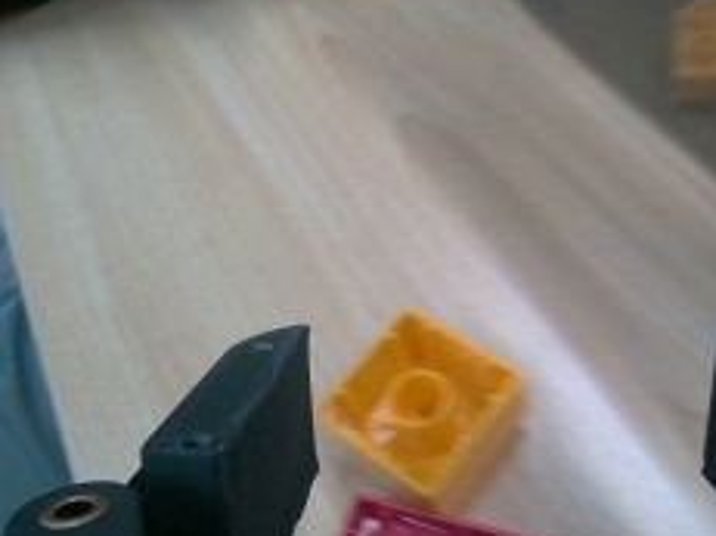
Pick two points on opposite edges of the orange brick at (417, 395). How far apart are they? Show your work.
Real span ~ 3.6 cm
Opposite edges: (363, 355), (499, 457)
Span in pixels = sqrt((499 - 363)**2 + (457 - 355)**2) = 170 px
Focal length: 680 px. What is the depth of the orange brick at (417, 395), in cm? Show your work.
Depth = focal length * real span / span in pixels = 680 * 3.6 / 170 = 14.4 cm
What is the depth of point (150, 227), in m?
0.21
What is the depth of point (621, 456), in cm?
14.7
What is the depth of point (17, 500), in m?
0.26
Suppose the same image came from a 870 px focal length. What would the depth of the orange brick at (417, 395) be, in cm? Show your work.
Depth = focal length * real span / span in pixels = 870 * 3.6 / 170 = 18.4 cm
